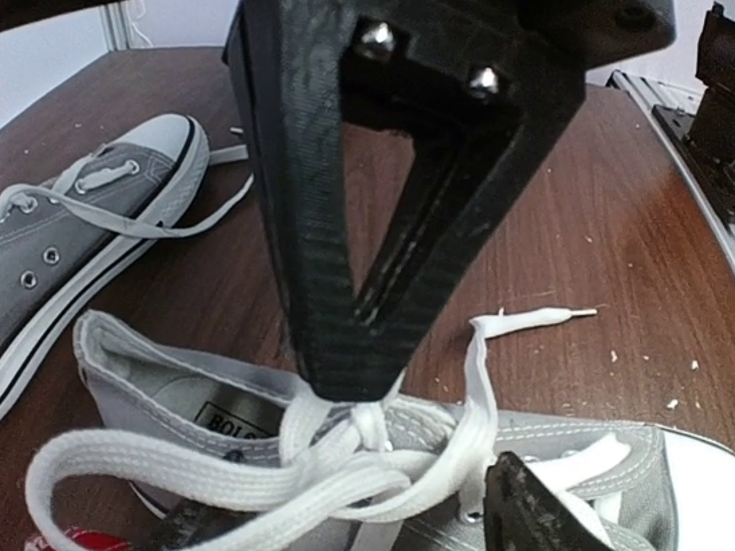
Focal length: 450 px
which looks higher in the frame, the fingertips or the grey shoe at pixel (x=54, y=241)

The grey shoe at pixel (x=54, y=241).

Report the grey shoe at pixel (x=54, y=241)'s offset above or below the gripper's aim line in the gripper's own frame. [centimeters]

up: 1.0

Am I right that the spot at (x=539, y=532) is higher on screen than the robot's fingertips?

Nope.

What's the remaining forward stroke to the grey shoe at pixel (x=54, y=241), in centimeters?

10.6

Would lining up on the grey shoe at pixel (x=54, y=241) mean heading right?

Nope.

